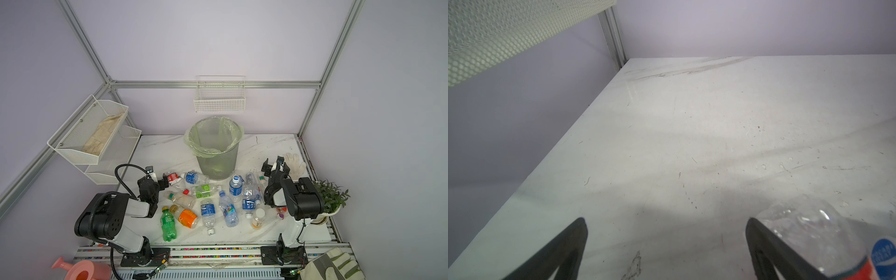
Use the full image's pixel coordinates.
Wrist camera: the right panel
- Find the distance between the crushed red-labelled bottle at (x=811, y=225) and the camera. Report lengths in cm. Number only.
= 13.8
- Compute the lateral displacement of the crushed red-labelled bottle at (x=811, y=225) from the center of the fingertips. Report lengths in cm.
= 12.7 right
